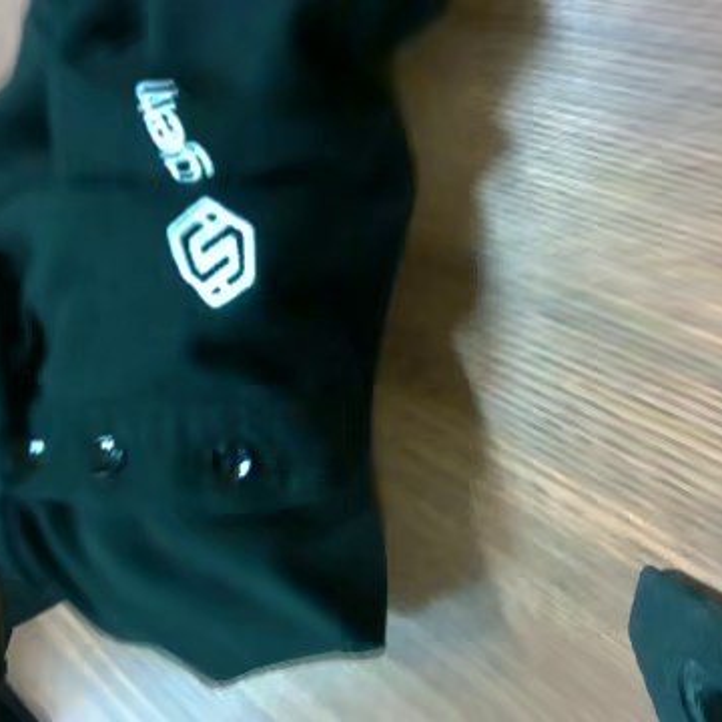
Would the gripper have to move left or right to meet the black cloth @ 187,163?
left
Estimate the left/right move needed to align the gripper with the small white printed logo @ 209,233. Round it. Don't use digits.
left three centimetres
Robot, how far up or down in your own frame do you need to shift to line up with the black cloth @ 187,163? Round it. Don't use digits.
up five centimetres
